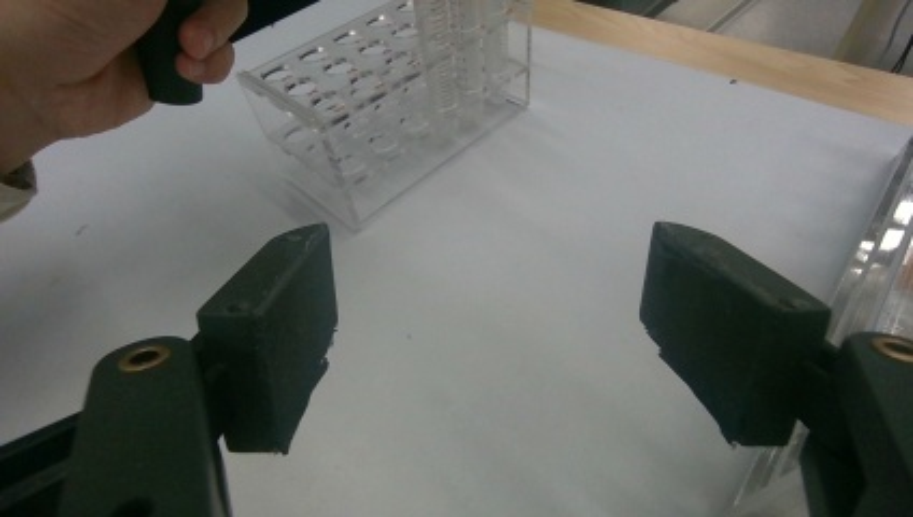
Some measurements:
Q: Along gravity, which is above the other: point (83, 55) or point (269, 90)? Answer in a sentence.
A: It's point (83, 55).
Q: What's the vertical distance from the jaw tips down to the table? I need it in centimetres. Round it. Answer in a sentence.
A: I'd estimate 10 centimeters.
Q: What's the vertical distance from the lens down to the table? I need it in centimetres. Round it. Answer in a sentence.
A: It's 19 centimeters up.
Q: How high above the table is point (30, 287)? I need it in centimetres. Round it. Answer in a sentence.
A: Its height is 0 centimeters.
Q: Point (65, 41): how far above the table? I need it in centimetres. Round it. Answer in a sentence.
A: Its height is 12 centimeters.
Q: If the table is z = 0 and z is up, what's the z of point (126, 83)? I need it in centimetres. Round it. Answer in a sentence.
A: Its height is 10 centimeters.
